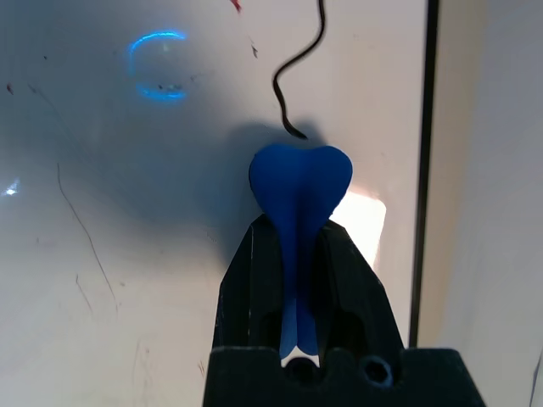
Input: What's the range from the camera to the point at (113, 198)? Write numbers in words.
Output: twelve centimetres
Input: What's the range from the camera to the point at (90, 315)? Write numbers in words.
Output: thirteen centimetres
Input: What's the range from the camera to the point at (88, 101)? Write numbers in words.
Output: eleven centimetres
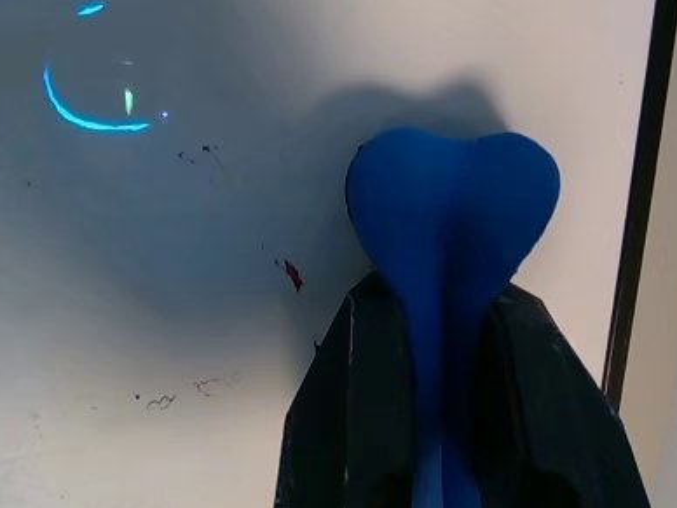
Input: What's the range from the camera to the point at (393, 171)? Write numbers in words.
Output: eleven centimetres
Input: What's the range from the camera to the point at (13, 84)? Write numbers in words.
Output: ten centimetres
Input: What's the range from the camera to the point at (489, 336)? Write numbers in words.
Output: ten centimetres
